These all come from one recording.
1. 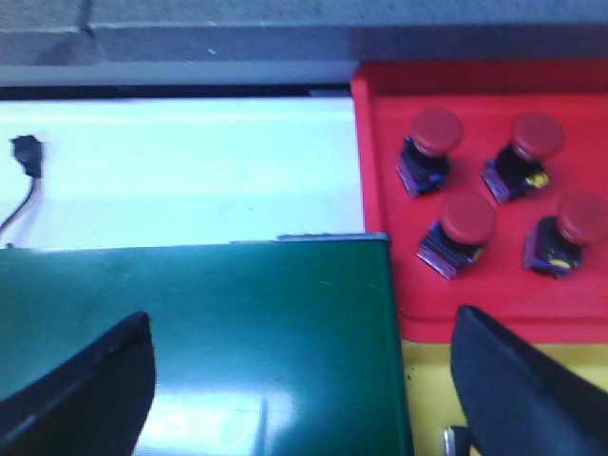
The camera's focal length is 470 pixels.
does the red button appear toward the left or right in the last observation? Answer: right
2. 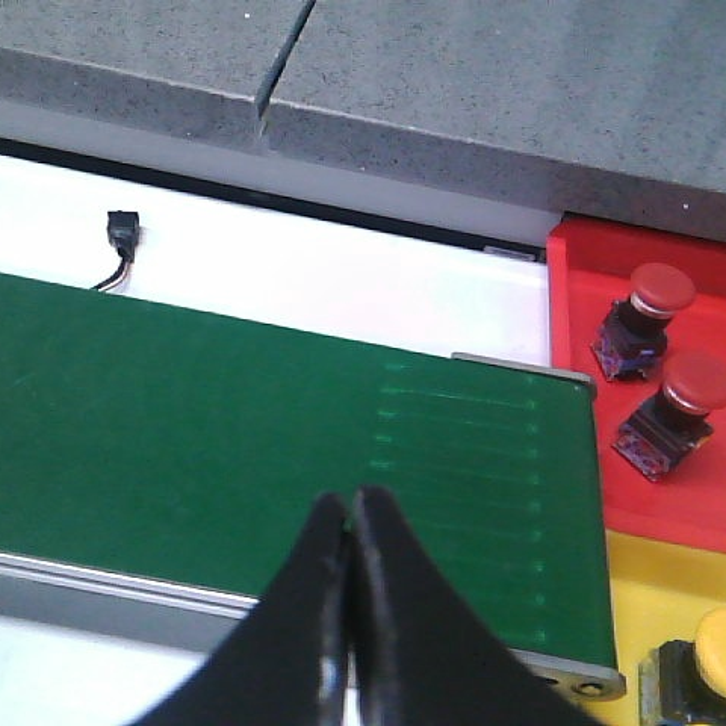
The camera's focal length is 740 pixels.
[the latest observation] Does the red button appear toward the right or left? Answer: right
